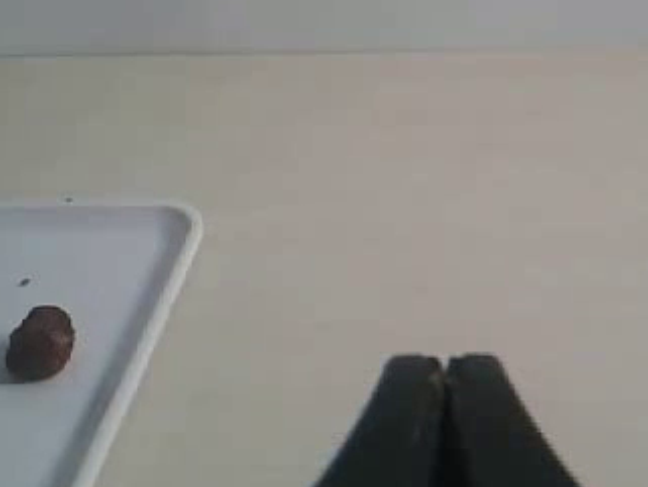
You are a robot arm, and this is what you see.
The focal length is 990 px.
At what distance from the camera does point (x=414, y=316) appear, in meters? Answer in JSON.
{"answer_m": 0.447}
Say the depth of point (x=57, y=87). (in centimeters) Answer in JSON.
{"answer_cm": 68.5}
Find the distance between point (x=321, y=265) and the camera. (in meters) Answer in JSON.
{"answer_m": 0.485}
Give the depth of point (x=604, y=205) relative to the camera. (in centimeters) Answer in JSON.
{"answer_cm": 50.7}
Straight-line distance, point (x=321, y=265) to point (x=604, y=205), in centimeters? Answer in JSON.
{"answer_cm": 15.1}
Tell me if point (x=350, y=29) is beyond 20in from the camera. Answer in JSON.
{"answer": true}
